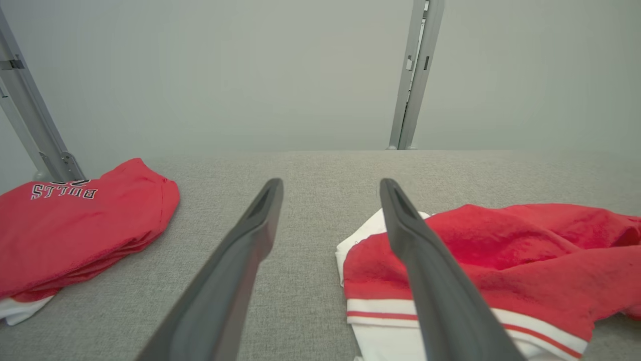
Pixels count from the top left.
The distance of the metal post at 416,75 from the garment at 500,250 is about 593 mm.
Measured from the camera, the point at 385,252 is 188 mm away.
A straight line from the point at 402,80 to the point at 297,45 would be 295 mm long.
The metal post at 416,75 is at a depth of 662 mm.
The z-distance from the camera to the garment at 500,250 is 183 mm.
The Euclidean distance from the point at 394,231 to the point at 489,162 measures 420 mm.
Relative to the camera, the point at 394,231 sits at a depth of 85 mm.
